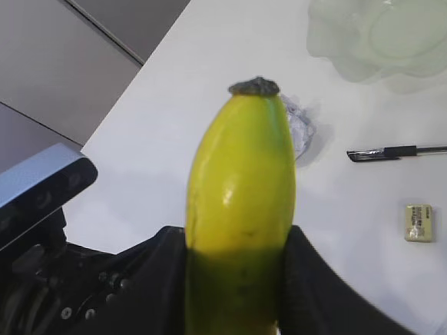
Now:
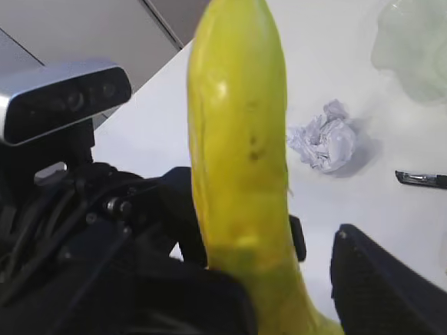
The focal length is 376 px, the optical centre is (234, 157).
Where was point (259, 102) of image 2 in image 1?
moved
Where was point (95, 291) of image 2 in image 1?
on the gripper
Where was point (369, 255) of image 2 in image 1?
on the gripper
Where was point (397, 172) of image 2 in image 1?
[348, 152]
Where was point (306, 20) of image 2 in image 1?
[249, 21]
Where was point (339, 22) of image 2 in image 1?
[279, 18]
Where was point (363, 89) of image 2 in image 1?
[309, 78]
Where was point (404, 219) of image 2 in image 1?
[362, 195]
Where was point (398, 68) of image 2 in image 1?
[337, 52]
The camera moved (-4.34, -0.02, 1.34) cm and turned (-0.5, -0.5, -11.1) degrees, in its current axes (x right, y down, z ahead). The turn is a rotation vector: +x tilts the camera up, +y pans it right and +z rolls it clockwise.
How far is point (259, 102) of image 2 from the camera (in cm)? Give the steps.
Match in image 1: it moved, so can't triangulate
Estimated depth ≈ 10.9 cm
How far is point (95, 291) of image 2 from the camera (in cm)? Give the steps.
Match in image 1: it moves with the camera, so can't triangulate
Estimated depth ≈ 8.8 cm
